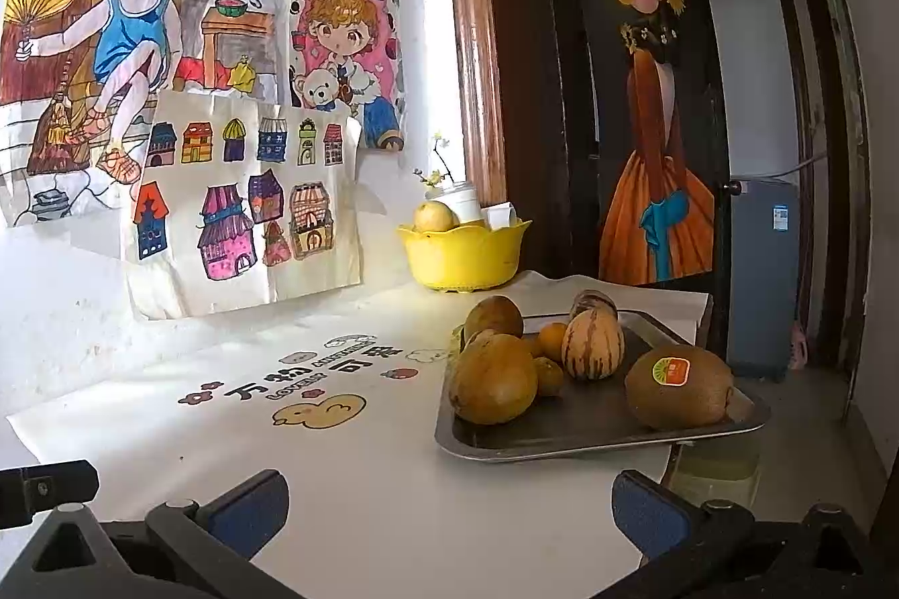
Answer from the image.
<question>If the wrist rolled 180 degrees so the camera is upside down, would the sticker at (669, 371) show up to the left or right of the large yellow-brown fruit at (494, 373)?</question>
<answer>left</answer>
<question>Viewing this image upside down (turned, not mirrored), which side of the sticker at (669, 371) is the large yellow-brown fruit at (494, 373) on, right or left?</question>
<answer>right</answer>
